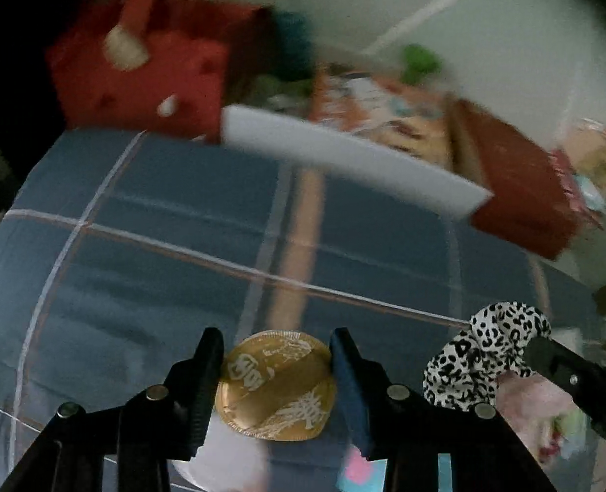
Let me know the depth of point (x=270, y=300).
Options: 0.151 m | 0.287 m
0.287 m

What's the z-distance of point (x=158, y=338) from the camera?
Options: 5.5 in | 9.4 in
9.4 in

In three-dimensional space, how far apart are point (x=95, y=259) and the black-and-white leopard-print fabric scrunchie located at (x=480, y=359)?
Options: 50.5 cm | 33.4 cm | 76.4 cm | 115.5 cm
33.4 cm

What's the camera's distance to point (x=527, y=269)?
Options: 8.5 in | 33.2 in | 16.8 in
16.8 in

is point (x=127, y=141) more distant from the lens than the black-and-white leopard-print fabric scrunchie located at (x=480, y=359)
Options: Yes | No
Yes

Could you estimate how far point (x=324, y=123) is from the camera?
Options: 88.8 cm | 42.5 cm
42.5 cm

